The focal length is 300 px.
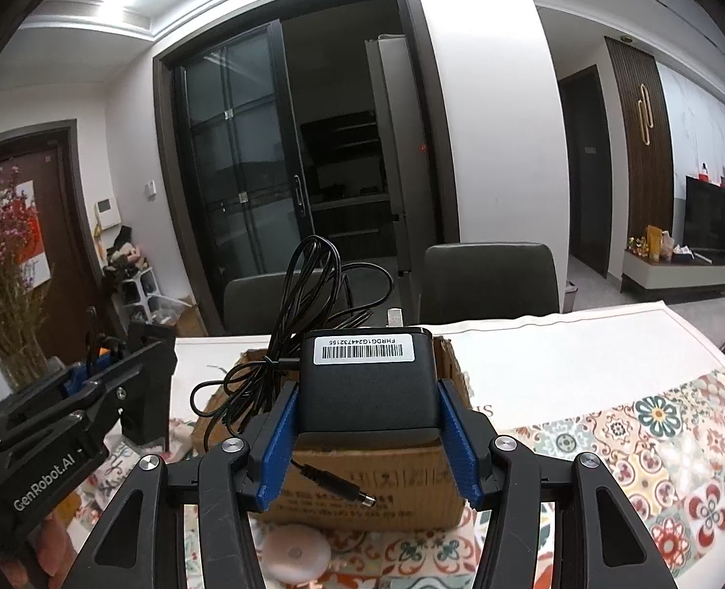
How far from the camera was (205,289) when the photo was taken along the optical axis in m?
1.74

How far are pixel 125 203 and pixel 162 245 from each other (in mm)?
463

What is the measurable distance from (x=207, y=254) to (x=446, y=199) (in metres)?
1.40

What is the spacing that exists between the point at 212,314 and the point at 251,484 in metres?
1.97

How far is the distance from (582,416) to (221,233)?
1822 mm

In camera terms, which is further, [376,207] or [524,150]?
[376,207]

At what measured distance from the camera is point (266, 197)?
150.0 cm

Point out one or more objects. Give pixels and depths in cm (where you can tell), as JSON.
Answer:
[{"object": "power adapter", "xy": [367, 382], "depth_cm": 10.0}, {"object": "brown cardboard box", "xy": [363, 490]}, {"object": "desk", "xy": [655, 436]}, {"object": "white barcode label", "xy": [363, 349], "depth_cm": 10.7}]

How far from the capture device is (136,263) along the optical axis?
5.015 feet

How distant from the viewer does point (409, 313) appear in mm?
1839

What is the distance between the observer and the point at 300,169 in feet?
4.60

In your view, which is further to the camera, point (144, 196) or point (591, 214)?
point (591, 214)

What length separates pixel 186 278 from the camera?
1.65 m

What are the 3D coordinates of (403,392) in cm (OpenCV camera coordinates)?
(1.4, 3.3, 9.7)

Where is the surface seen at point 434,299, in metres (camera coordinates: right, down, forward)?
(0.189, 0.012, 0.775)

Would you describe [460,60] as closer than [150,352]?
No

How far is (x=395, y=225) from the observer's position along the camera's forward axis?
162.2 centimetres

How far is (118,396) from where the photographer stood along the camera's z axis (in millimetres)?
84
